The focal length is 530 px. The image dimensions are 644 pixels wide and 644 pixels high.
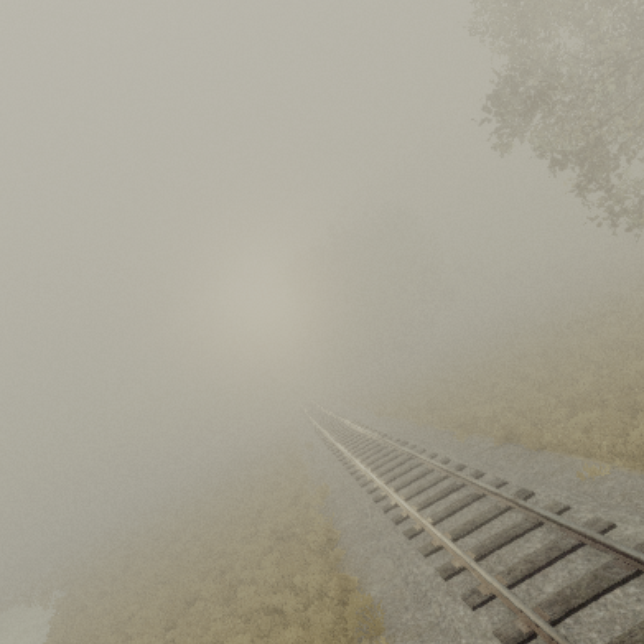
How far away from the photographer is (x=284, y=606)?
1185 cm

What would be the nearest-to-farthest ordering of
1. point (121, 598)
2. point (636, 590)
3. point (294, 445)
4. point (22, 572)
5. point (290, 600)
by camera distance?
point (636, 590) < point (290, 600) < point (121, 598) < point (294, 445) < point (22, 572)

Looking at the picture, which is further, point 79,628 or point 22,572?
point 22,572

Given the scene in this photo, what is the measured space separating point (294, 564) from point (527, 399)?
395 inches

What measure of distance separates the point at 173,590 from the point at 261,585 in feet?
18.7

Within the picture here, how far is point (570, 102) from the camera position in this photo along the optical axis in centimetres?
1771

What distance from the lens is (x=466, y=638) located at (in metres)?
7.45

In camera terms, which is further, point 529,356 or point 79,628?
point 529,356

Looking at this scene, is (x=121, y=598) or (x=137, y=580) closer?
(x=121, y=598)

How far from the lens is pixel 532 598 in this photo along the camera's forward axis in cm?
755

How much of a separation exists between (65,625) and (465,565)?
62.8 feet

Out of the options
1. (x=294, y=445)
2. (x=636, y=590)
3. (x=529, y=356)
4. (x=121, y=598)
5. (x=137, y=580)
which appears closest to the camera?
(x=636, y=590)

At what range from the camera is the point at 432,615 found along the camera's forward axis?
28.1 ft

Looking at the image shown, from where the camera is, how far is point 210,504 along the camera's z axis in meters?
32.0

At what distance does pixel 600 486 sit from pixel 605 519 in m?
1.59

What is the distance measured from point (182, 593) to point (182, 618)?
10.5 ft

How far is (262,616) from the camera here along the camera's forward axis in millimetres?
11627
